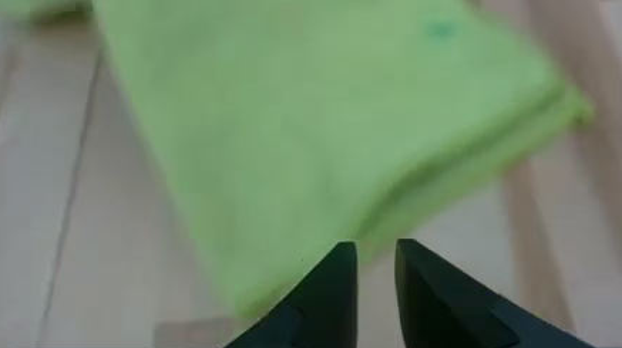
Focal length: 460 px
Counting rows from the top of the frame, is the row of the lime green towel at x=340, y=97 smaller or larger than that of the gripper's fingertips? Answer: Smaller.
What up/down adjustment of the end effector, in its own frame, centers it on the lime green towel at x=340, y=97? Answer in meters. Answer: Up 0.025 m.
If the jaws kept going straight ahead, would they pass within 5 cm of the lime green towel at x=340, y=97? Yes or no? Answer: Yes.
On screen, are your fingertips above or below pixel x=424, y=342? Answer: Above.
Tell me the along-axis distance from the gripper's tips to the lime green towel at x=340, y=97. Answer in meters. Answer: Approx. 0.083 m.
